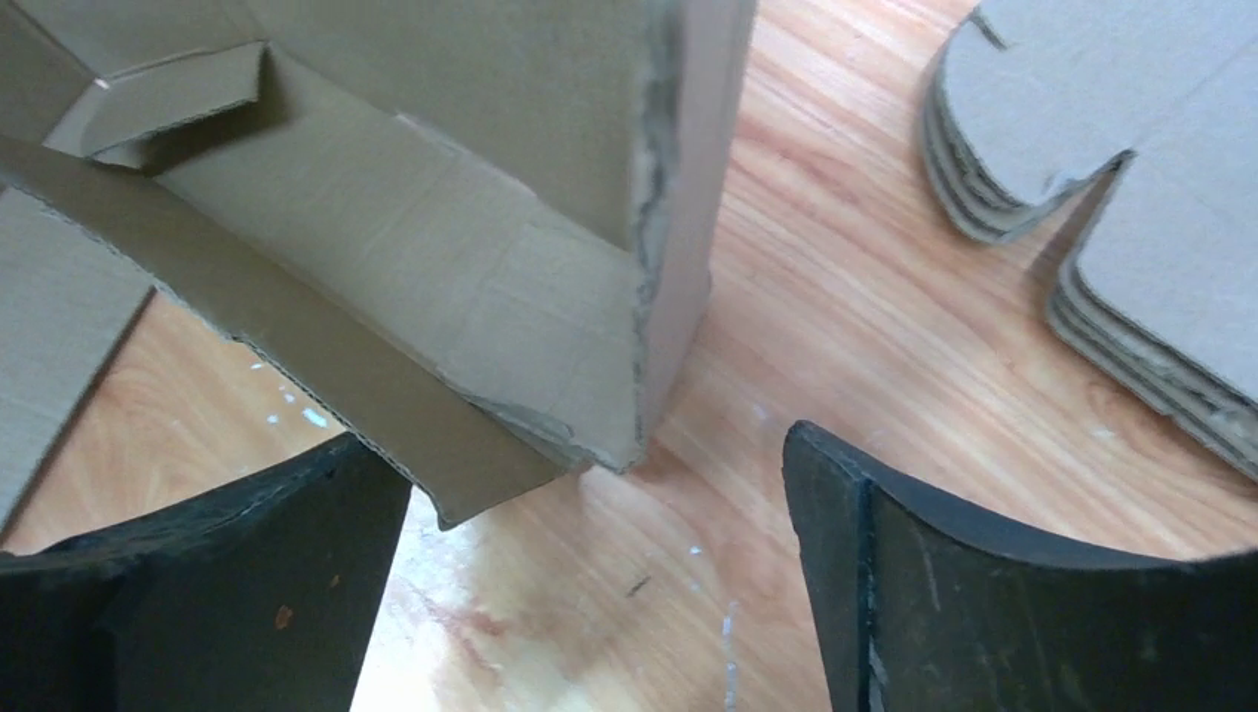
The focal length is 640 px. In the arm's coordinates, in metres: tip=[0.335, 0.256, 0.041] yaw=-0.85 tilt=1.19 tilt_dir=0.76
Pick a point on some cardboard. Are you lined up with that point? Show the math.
Cardboard: at (417, 200)
Going straight down, the gripper lands at: (606, 442)
Gap right in the image: about -0.055 m
Gap up in the image: about 0.069 m
Image right, in the arm's axes = (cos(yaw), sin(yaw)) = (cos(-0.85), sin(-0.85)) = (0.660, -0.751)
Image up, in the arm's axes = (-sin(yaw), cos(yaw)) = (0.751, 0.660)
Move = gap right * image right + gap up * image up = -0.055 * (0.660, -0.751) + 0.069 * (0.751, 0.660) = (0.016, 0.087) m
New position = tip + move = (0.335, 0.256) + (0.016, 0.087) = (0.351, 0.343) m
Distance to move = sqrt(0.016^2 + 0.087^2) = 0.088 m
Lined up (within 0.02 m)? 0.088 >= 0.02, so no
